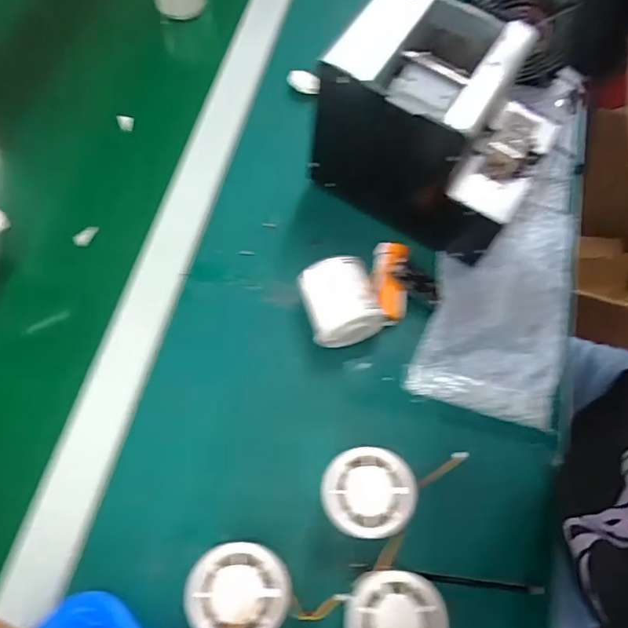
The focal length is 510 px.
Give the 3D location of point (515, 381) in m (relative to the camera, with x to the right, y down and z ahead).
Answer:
(0.173, 0.058, 0.438)

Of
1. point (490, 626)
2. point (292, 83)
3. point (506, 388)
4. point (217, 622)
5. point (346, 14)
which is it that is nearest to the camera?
point (217, 622)

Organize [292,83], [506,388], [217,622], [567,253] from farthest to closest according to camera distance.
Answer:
1. [292,83]
2. [567,253]
3. [506,388]
4. [217,622]

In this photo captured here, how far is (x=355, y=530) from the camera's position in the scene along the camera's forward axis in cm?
34.0

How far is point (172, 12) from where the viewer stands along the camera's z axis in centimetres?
58.4

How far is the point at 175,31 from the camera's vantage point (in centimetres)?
63.1

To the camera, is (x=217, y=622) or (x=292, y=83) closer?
(x=217, y=622)

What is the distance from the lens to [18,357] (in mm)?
514

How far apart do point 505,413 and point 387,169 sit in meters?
0.245

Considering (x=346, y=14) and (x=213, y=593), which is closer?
(x=213, y=593)

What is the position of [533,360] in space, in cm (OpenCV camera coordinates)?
(19.2, 4.1, 44.4)

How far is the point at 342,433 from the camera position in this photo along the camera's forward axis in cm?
41.9

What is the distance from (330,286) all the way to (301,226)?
10.0 centimetres

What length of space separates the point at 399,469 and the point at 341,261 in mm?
167

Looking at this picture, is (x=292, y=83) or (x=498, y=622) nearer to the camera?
(x=498, y=622)

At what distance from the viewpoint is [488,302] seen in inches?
17.65

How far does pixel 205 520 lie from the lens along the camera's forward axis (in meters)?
0.387

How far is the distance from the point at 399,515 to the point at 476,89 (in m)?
0.308

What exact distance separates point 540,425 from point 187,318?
0.312 m

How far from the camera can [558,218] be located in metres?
0.500

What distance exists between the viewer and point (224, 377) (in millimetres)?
431

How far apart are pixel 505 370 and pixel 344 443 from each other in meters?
0.154

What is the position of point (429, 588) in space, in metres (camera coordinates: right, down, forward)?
(0.074, 0.177, 0.328)
